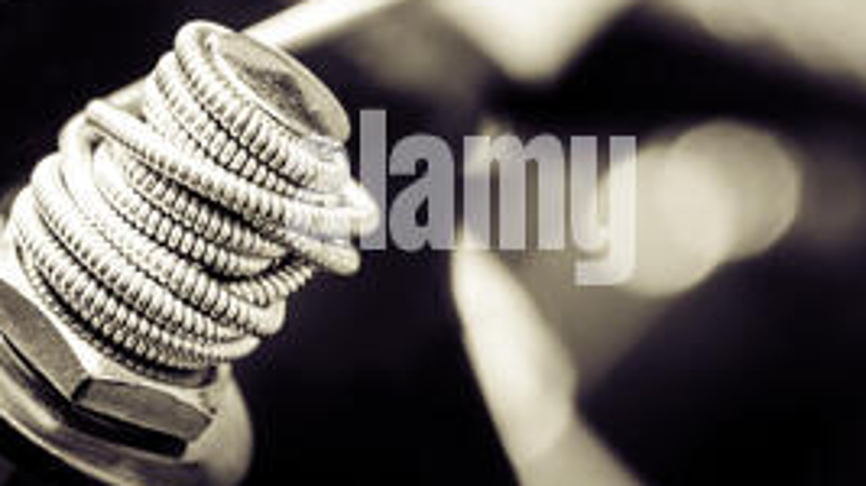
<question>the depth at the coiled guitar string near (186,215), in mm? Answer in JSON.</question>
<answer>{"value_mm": 94}</answer>
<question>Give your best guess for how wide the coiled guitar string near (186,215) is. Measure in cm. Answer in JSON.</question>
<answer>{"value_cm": 1.1}</answer>
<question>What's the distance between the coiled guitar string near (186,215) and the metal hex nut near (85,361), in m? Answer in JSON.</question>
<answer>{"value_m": 0.007}</answer>
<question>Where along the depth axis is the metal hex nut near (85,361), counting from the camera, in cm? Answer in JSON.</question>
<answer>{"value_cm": 9.4}</answer>
